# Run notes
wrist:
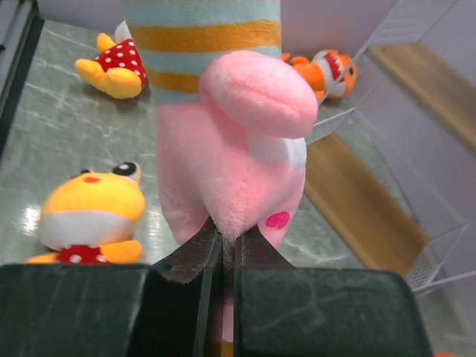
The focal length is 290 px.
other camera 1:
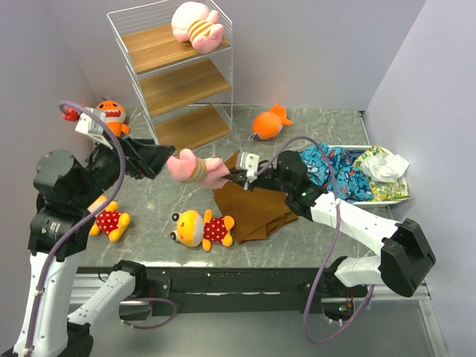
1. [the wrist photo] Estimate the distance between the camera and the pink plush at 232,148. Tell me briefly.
Approximately 10.8 cm.
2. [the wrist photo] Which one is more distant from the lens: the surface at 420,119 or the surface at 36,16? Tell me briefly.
It's the surface at 420,119.
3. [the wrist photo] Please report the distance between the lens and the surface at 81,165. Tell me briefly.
It's about 40.1 cm away.
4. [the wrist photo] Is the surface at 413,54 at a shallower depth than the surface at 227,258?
no
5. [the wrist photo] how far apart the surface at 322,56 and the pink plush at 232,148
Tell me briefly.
roughly 66.3 cm
